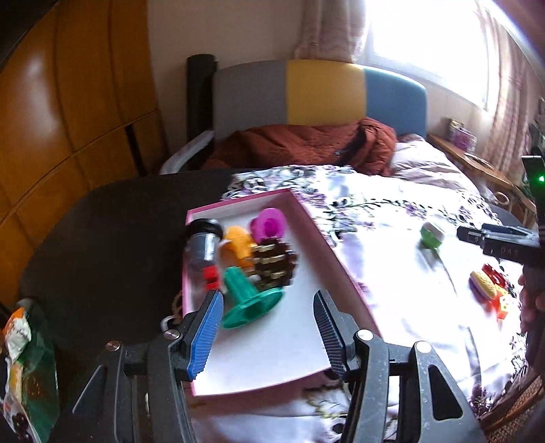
depth reading for the brown pinecone-like toy at (276, 262)	24 cm
the brown blanket at (306, 146) distance to camera	72 cm
camera depth of the spot at (196, 222)	28 cm
which nearer the spot at (416, 167) vs the pink-rimmed tray at (306, 289)	the pink-rimmed tray at (306, 289)
Euclidean the spot at (126, 155)–the grey cylinder at (202, 244)	107 cm
viewer distance to the grey cylinder at (202, 244)	27 cm
depth order the spot at (129, 110) vs the spot at (212, 372) - farther	the spot at (129, 110)
